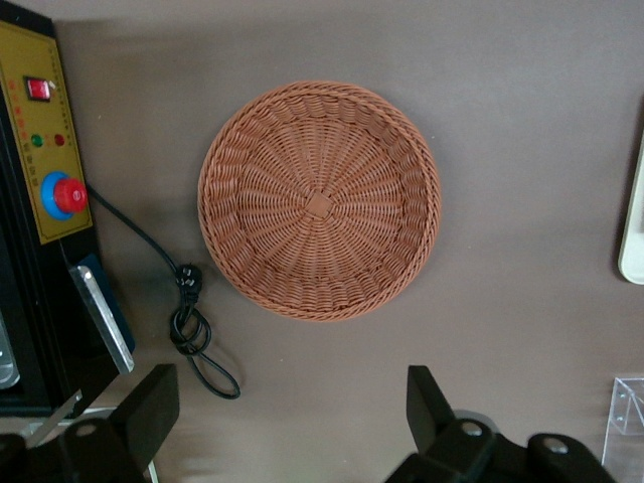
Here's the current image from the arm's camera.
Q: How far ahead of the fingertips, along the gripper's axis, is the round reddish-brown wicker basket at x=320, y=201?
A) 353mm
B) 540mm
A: A)
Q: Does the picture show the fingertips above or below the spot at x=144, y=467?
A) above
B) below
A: A)
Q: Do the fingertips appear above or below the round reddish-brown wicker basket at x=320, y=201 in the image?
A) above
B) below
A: B)
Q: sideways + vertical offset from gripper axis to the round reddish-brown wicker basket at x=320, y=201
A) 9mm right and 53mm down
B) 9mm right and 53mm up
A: B)
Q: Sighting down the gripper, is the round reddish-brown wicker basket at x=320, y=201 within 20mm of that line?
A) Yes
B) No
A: B)
